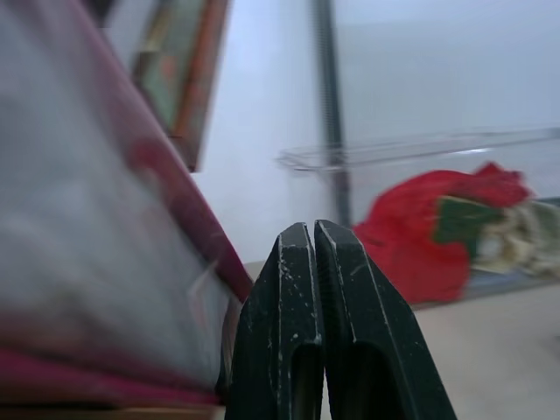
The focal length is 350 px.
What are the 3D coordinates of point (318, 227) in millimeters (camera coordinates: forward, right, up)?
(90, 10, -4)

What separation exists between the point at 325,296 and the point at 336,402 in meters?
0.020

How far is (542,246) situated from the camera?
37.7cm

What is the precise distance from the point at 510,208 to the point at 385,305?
0.371 meters

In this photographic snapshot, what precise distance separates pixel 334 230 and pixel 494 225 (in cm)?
34.8

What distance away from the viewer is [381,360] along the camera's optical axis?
0.056 meters

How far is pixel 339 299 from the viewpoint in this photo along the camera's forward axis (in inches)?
2.52

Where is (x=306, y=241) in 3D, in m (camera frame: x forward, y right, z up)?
(0.078, 0.006, -0.007)

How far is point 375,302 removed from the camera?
0.206 ft

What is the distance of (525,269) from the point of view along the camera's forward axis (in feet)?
1.238

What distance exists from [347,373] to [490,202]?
0.362m

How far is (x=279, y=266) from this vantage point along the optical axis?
70mm

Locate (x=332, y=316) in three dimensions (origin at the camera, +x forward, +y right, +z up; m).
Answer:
(0.065, 0.010, -0.020)

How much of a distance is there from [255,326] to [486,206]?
36.7 cm

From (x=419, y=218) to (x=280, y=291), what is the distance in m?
0.317

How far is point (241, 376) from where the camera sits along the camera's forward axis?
5.4 centimetres

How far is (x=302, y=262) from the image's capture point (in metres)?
0.070

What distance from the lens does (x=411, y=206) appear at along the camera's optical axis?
345 mm
